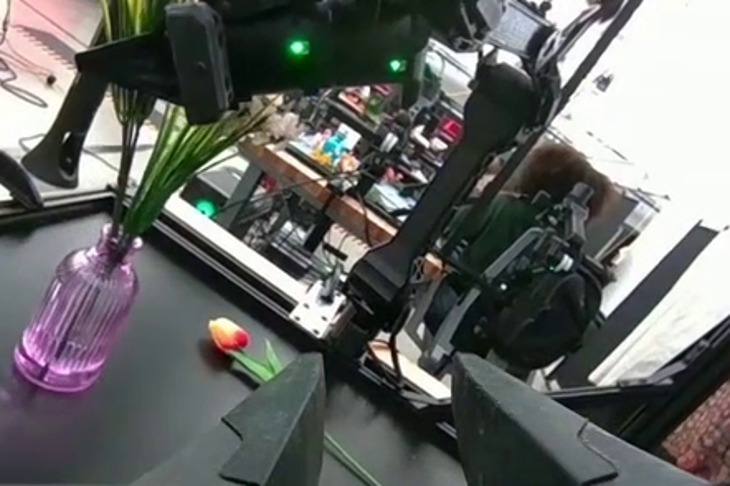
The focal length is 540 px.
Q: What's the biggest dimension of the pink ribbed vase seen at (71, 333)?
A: 13 centimeters.
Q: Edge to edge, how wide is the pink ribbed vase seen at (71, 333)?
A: 6 centimeters.
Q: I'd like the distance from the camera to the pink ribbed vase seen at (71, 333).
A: 39 centimeters.
